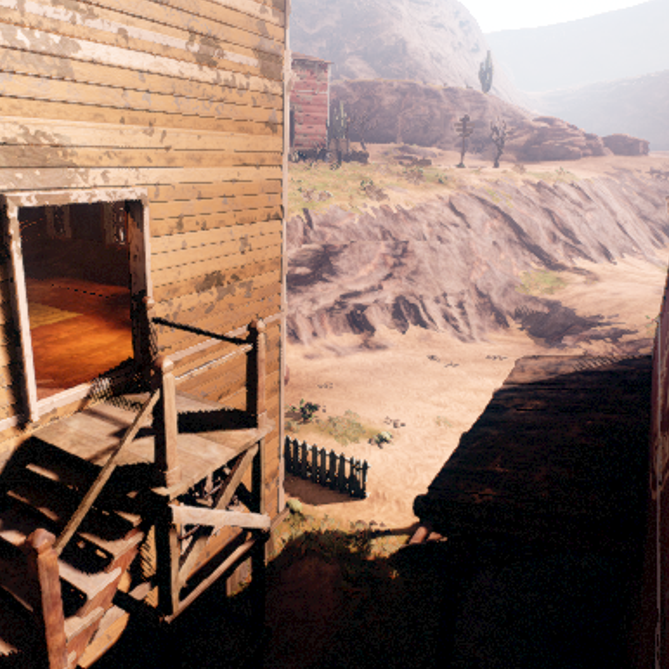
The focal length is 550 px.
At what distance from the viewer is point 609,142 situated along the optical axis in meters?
51.5

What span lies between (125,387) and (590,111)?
88142 mm

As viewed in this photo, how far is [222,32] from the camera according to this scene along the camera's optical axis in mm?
7104

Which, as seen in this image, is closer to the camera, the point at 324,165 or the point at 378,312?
the point at 378,312

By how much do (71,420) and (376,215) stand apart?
22954 mm

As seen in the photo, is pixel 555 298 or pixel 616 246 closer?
pixel 555 298

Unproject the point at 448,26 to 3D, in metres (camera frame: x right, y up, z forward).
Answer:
(15.08, 41.39, 72.83)

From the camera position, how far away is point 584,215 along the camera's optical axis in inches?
1293

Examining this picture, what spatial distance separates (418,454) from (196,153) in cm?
1062

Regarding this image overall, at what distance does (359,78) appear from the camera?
62.4 m

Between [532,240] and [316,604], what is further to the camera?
[532,240]

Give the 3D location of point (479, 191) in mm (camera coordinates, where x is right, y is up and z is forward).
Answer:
(8207, 8281, 31844)

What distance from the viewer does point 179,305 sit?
740 cm

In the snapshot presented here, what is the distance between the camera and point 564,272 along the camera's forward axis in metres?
28.7

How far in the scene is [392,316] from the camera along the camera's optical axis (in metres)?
25.2

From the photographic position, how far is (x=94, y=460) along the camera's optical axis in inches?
208

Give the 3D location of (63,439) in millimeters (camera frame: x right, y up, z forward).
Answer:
(-2802, -1065, 5627)

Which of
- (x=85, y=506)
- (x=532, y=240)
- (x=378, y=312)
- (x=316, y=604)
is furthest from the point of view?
(x=532, y=240)

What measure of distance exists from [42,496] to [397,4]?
7841 centimetres

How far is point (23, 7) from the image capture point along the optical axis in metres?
4.79

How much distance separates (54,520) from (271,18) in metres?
7.21

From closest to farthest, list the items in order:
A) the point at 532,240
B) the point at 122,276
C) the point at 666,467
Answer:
the point at 666,467
the point at 122,276
the point at 532,240

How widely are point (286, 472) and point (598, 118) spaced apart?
80673 mm
